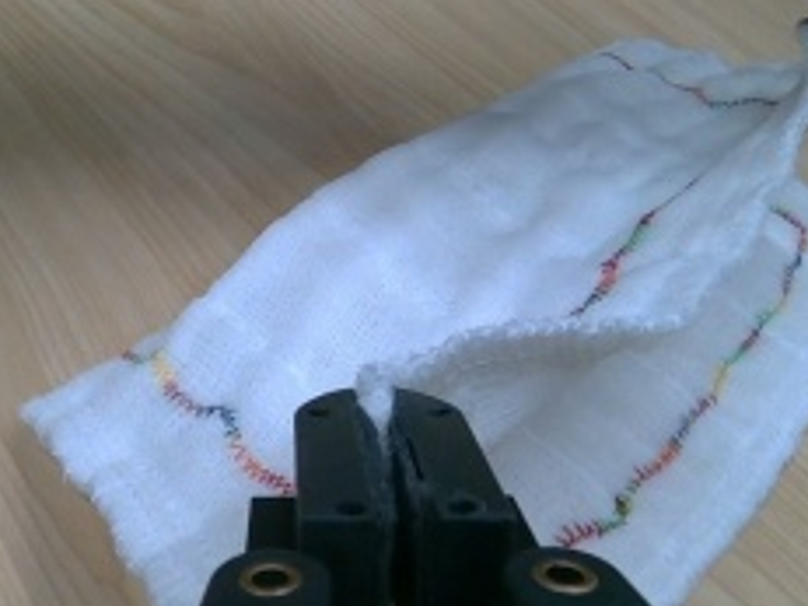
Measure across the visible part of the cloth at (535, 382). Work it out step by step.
Real span ≈ 15.4 cm
Edge pixels: (378, 154), (684, 598)
Span in pixels = √((684 - 378)² + (598 - 154)²) = 539 px
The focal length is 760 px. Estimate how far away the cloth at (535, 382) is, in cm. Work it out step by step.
Depth = focal length × real span / span in pixels = 760 × 15.4 / 539 = 21.7 cm
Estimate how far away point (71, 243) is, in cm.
21.9
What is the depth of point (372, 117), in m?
0.28
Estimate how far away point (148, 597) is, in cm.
16.5
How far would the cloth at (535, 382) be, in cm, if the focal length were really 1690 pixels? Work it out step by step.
Depth = focal length × real span / span in pixels = 1690 × 15.4 / 539 = 48.3 cm
